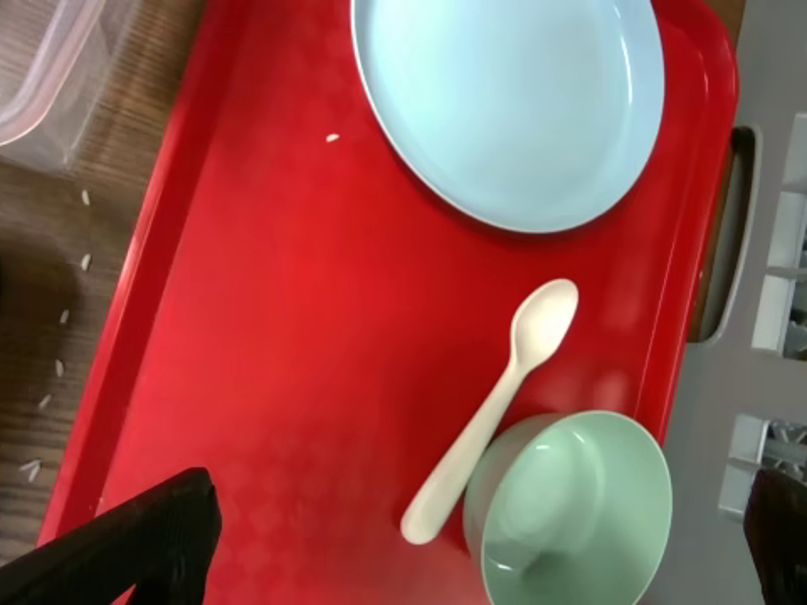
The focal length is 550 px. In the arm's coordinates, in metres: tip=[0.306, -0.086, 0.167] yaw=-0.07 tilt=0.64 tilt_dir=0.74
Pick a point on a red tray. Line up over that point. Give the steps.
Red tray: pixel (305, 347)
Where the gripper would land: (309, 372)
Gap right in the image ≈ -0.002 m
Gap up in the image ≈ 0.012 m
Image right, in the arm's axes = (cos(yaw), sin(yaw)) = (cos(-0.07), sin(-0.07)) = (0.998, -0.070)
Image up, in the arm's axes = (-sin(yaw), cos(yaw)) = (0.070, 0.998)
Move = gap right × image right + gap up × image up = -0.002 × (0.998, -0.070) + 0.012 × (0.070, 0.998) = (-0.001, 0.012) m
New position = tip + move = (0.306, -0.086) + (-0.001, 0.012) = (0.305, -0.074) m
Length of the move = √((-0.001)² + 0.012²) = 0.012 m
Lined up before moving (within 0.02 m)? 0.012 < 0.02, so yes
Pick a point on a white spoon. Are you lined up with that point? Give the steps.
White spoon: pixel (547, 310)
Where the gripper would land: (309, 372)
Gap right in the image ≈ 0.124 m
Gap up in the image ≈ 0.029 m
Image right, in the arm's axes = (cos(yaw), sin(yaw)) = (cos(-0.07), sin(-0.07)) = (0.998, -0.070)
Image up, in the arm's axes = (-sin(yaw), cos(yaw)) = (0.070, 0.998)
Move = gap right × image right + gap up × image up = 0.124 × (0.998, -0.070) + 0.029 × (0.070, 0.998) = (0.126, 0.020) m
New position = tip + move = (0.306, -0.086) + (0.126, 0.020) = (0.432, -0.066) m
Length of the move = √(0.126² + 0.020²) = 0.128 m
Lined up (within 0.02 m)? 0.128 ≥ 0.02, so no
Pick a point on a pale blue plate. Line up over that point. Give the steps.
Pale blue plate: pixel (513, 83)
Where the gripper would land: (309, 372)
Gap right in the image ≈ 0.106 m
Gap up in the image ≈ 0.153 m
Image right, in the arm's axes = (cos(yaw), sin(yaw)) = (cos(-0.07), sin(-0.07)) = (0.998, -0.070)
Image up, in the arm's axes = (-sin(yaw), cos(yaw)) = (0.070, 0.998)
Move = gap right × image right + gap up × image up = 0.106 × (0.998, -0.070) + 0.153 × (0.070, 0.998) = (0.116, 0.145) m
New position = tip + move = (0.306, -0.086) + (0.116, 0.145) = (0.422, 0.059) m
Length of the move = √(0.116² + 0.145²) = 0.186 m
Lined up before moving (within 0.02 m)? 0.186 ≥ 0.02, so no
